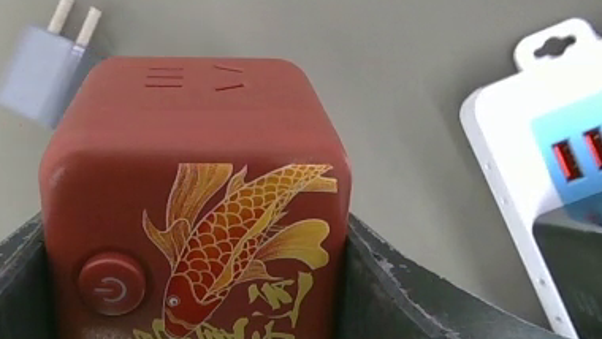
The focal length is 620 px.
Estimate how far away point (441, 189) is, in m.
0.228
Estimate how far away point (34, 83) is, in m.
0.227
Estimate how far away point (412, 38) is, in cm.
23.2
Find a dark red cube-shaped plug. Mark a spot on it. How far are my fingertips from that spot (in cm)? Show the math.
Where the fingertips would meet: pixel (199, 221), depth ≈ 14.9 cm
Dark red cube-shaped plug: pixel (195, 175), depth ≈ 11.0 cm
Ahead = object depth - fingertip depth = 11.0 - 14.9 = -3.9 cm
Right of the fingertips ≈ 0.0 cm
Down from the fingertips ≈ -1.3 cm
Straight-line distance = √(ahead² + right² + down²) = √((-3.9)² + 0.0² + (-1.3)²) = 4.1 cm
